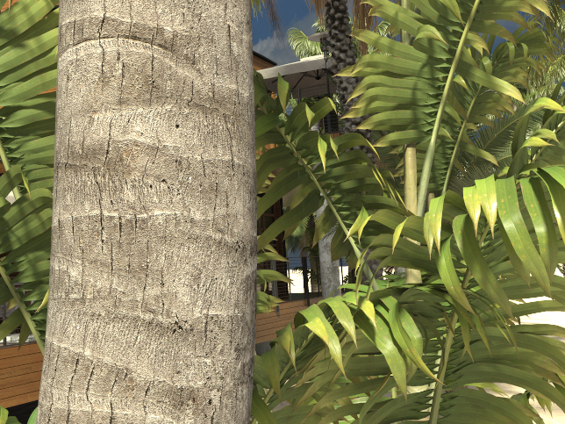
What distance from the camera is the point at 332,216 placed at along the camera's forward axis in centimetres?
332

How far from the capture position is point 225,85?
4.72 ft

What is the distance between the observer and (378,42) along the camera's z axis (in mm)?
3166

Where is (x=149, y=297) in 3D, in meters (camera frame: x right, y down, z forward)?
(-0.23, 0.15, 1.34)

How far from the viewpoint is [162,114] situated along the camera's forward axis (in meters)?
1.37

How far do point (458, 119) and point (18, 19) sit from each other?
10.9 ft

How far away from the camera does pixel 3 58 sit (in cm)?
279

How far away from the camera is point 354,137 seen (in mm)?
2885

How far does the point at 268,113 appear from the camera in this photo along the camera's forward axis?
293 centimetres

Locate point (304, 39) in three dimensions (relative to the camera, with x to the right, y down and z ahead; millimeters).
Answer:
(1114, -8625, 38531)

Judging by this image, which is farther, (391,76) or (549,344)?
(391,76)

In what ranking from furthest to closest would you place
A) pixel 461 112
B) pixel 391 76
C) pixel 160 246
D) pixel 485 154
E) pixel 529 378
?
pixel 485 154, pixel 461 112, pixel 391 76, pixel 529 378, pixel 160 246

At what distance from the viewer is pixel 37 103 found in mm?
2889

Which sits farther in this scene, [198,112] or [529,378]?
[529,378]

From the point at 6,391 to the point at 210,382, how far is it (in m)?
8.84

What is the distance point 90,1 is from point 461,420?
85.1 inches

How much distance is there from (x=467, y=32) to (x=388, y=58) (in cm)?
36

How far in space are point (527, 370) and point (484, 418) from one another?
239mm

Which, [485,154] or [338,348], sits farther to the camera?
[485,154]

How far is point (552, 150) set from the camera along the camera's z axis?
350 cm

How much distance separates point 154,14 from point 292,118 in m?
1.65

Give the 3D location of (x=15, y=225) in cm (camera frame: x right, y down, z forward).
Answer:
(-94, 5, 272)

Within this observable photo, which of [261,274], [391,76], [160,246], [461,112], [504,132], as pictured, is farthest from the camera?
[504,132]
